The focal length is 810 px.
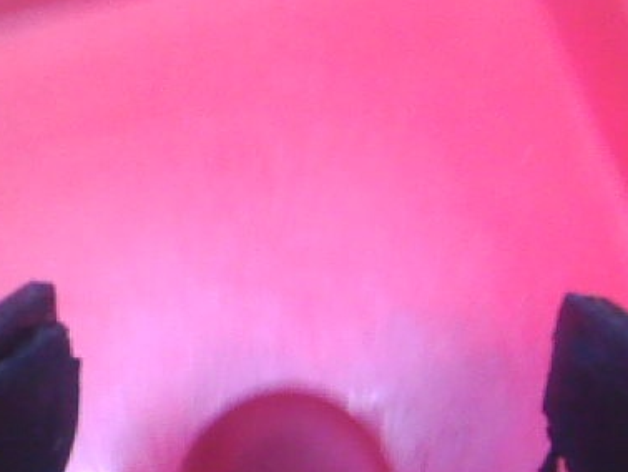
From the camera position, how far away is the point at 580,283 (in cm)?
23.0

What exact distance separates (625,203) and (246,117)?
0.366 ft

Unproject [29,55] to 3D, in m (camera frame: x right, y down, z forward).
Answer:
(-0.082, -0.052, 0.231)

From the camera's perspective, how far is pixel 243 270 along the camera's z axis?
224mm

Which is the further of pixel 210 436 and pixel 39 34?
pixel 39 34

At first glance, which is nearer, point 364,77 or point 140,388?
point 140,388

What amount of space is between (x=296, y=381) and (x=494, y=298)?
2.33 inches

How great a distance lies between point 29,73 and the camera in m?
0.230

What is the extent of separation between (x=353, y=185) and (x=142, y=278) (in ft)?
0.209

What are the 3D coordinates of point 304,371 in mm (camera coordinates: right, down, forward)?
(-2, 35, 220)

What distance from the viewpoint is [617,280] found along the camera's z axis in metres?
0.230

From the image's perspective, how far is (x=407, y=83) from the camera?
9.46 inches

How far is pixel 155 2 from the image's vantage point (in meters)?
0.237

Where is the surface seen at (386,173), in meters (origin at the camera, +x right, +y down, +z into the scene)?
(0.021, -0.018, 0.234)

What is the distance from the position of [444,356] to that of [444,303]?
0.047ft

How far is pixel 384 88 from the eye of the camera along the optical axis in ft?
0.785

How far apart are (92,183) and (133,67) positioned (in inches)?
1.43

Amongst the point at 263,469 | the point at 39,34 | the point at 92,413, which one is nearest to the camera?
the point at 263,469

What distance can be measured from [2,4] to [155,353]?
0.106 m

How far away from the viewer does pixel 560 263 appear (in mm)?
231

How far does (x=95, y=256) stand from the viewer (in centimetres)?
22.1

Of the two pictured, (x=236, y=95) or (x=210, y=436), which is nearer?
(x=210, y=436)

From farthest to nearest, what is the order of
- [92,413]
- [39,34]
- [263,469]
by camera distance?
[39,34] → [92,413] → [263,469]
